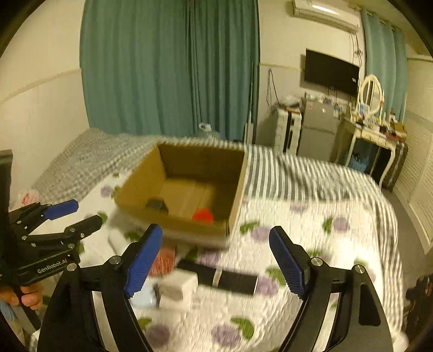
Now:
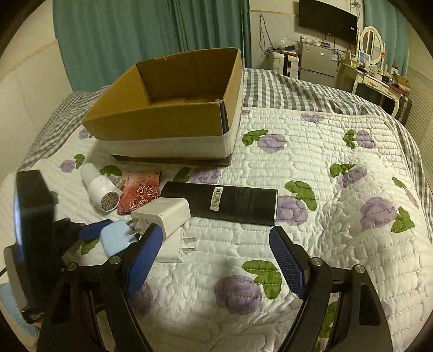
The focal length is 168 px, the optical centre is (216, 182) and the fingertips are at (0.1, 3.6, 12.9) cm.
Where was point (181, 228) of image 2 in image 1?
[191, 293]
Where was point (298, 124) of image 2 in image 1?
[285, 215]
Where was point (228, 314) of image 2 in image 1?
[219, 347]
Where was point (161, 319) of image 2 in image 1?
[175, 348]
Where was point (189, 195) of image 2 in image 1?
[198, 271]
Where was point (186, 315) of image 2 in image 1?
[191, 346]
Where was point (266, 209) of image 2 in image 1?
[249, 287]
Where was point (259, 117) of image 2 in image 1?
[255, 209]
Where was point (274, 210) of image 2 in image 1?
[254, 288]
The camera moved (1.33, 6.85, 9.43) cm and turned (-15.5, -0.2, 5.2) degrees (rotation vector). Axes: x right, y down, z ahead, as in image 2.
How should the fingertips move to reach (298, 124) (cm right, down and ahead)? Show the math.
In image 1: (285, 215)
Lens distortion: too large to triangulate
Depth by eye ≈ 26.1 cm
Right of the camera ≈ 14.7 cm
Down from the camera ≈ -10.3 cm
Offset = (right, down, depth) - fingertips = (14.7, -10.3, 26.1) - (0.1, 3.6, 12.9) = (14.6, -13.9, 13.2) cm
Is that point where the fingertips would close? no
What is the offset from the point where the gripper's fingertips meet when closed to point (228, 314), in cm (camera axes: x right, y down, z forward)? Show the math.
In image 1: (219, 347)
Lens distortion: too large to triangulate
Depth by eye ≈ 12.2 cm
Right of the camera ≈ 1.1 cm
Down from the camera ≈ 12.6 cm
Offset = (right, down, depth) - fingertips = (1.1, 12.6, 12.2) - (0.1, 3.6, 12.9) = (1.0, 9.0, -0.7) cm
Is that point where the fingertips would close? no
